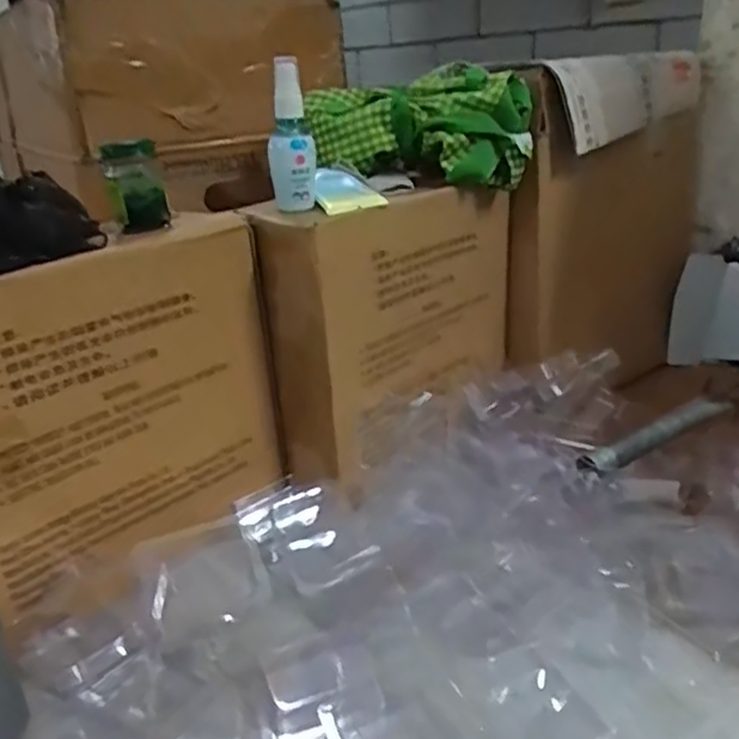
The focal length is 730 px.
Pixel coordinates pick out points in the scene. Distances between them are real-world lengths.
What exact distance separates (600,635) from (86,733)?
1.128 ft

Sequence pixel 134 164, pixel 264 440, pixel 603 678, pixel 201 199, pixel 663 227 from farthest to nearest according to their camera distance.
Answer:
pixel 663 227 > pixel 201 199 > pixel 264 440 > pixel 134 164 > pixel 603 678

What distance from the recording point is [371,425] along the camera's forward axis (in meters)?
0.676

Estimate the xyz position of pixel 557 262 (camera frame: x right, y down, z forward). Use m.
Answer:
(0.205, -0.117, 0.791)

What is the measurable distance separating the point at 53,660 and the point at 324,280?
348 millimetres

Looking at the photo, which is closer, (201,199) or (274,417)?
(274,417)

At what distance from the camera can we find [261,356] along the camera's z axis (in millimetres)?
638

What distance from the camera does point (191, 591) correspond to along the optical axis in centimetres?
55.1

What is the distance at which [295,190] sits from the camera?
2.019 ft

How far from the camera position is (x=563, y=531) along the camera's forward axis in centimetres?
57.1

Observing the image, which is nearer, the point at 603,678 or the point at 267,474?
the point at 603,678

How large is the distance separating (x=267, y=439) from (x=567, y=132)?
0.432 meters

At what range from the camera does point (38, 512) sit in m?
0.518

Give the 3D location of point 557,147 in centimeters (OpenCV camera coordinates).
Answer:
(19.2, -22.6, 73.8)

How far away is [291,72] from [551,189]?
0.306 meters

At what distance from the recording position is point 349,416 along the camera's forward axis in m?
0.648

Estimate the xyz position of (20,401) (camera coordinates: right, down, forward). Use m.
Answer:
(-0.233, 0.021, 0.486)

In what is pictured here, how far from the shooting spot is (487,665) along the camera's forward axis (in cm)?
48.2

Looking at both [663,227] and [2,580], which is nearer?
[2,580]

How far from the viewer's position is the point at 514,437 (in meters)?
0.674

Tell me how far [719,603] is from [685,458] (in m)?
0.189

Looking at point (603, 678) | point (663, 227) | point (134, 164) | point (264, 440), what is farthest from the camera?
point (663, 227)

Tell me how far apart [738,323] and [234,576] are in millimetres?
728
